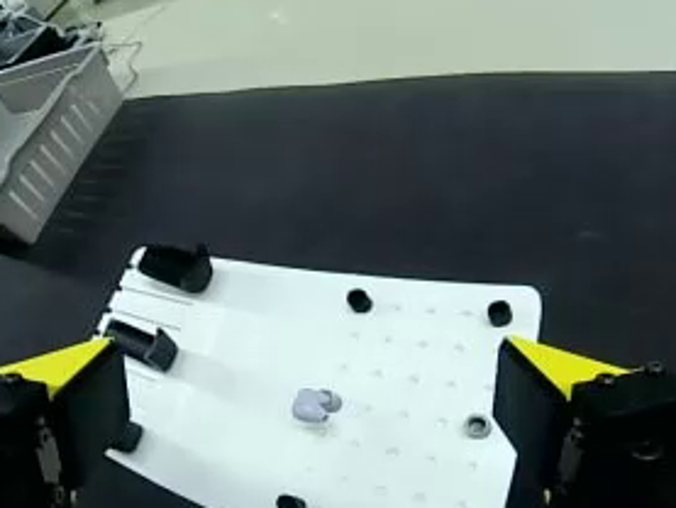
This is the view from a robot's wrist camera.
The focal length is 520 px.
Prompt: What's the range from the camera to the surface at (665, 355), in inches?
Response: 8.6 inches

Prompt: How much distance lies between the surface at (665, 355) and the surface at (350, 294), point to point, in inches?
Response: 6.9 inches

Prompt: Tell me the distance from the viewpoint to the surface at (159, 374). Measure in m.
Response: 0.321 metres

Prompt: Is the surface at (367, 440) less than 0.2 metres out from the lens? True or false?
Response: False

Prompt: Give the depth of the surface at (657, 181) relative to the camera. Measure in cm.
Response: 26.8 centimetres

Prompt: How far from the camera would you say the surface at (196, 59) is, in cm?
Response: 220.7 centimetres

